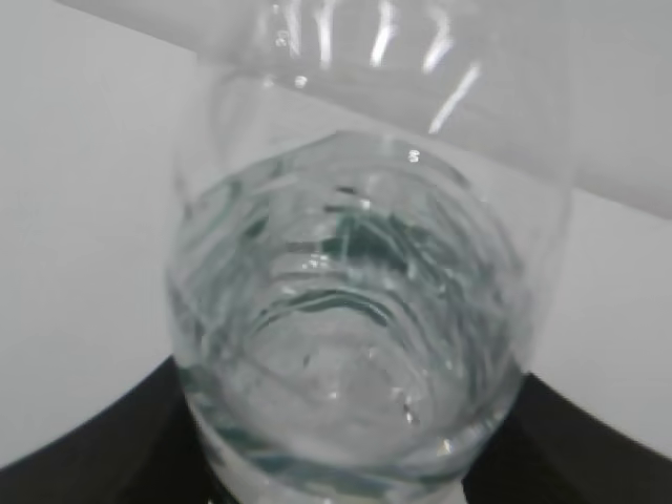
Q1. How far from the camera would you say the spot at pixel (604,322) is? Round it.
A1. 24 cm

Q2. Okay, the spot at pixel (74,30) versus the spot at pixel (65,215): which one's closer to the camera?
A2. the spot at pixel (65,215)

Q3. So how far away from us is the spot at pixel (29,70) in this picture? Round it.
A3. 31 cm

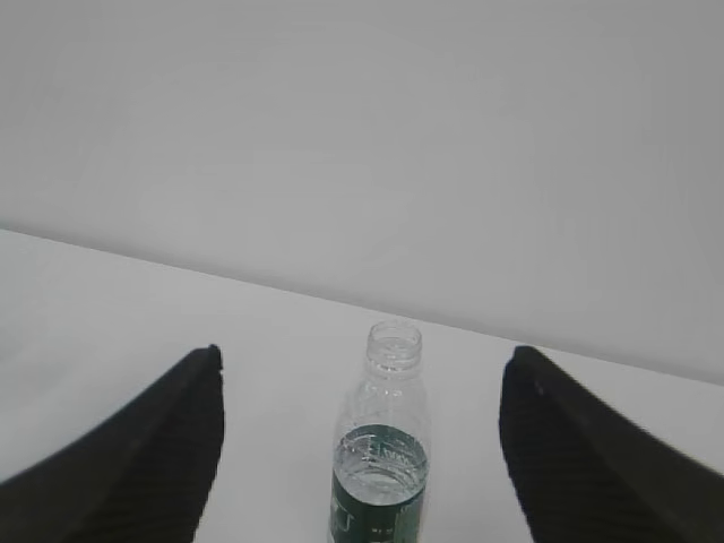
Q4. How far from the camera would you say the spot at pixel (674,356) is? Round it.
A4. 57 cm

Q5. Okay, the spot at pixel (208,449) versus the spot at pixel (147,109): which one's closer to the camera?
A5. the spot at pixel (208,449)

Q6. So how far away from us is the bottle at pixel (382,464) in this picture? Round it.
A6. 31 cm

